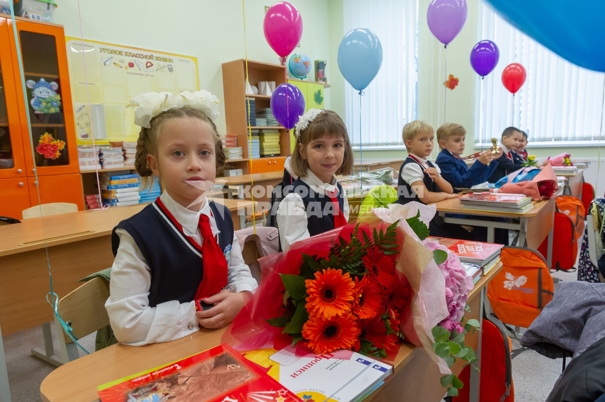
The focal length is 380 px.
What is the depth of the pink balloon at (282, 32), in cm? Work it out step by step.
Edge pixels: (282, 1), (282, 57)
Actual span ≈ 34.3 cm
Apparent span = 57 - 1 = 56 px
Depth = focal length * actual span / apparent span = 380 * 34.3 / 56 = 232.7 cm
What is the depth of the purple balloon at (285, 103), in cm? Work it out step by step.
Edge pixels: (288, 83), (288, 129)
Actual span ≈ 37.6 cm
Apparent span = 129 - 83 = 46 px
Depth = focal length * actual span / apparent span = 380 * 37.6 / 46 = 310.6 cm
